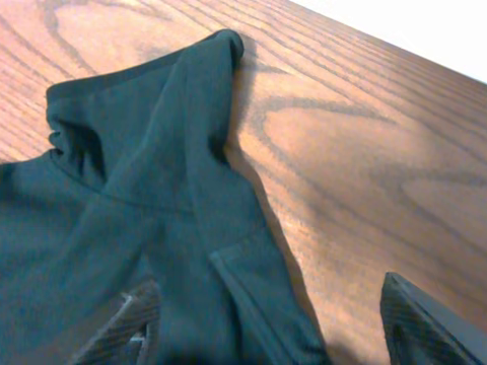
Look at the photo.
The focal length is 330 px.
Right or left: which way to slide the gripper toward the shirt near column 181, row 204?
Left
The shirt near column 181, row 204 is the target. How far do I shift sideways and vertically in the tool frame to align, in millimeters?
60 millimeters to the left, then 37 millimeters down
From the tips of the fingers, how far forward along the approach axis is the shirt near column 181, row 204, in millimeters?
About 127 millimeters
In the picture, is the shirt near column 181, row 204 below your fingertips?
No
